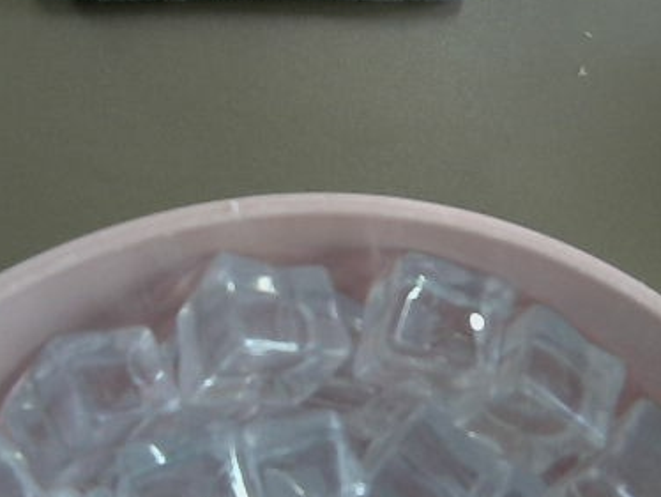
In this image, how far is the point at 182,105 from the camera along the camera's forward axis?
0.772 feet

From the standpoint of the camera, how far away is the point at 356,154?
23.9 centimetres

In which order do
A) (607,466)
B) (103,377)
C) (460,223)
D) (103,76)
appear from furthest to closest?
(103,76), (460,223), (607,466), (103,377)

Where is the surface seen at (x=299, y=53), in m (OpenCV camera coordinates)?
(-0.009, -0.058, 0.243)

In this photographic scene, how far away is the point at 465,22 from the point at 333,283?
112mm

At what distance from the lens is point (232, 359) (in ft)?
0.528

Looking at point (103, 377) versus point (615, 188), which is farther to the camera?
point (615, 188)

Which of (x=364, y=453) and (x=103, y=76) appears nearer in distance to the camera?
(x=364, y=453)

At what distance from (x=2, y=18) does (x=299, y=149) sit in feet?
0.300

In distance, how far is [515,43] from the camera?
254 millimetres

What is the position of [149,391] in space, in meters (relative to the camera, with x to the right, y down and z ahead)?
(-0.034, 0.027, 0.157)

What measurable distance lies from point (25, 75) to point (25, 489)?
125 mm

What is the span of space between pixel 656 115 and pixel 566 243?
5.3cm

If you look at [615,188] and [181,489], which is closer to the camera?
[181,489]

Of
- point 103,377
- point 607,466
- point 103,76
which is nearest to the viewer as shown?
point 103,377

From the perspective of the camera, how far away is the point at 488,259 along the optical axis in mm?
197

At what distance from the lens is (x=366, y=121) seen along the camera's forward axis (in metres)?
0.242

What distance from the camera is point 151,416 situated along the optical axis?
157 mm

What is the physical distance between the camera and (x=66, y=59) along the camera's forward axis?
0.766ft

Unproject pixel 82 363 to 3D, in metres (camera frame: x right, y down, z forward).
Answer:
(-0.047, 0.022, 0.156)

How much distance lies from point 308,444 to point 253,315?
0.028m

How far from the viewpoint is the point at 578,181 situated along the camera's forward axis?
24.7cm

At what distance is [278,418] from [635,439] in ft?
0.265
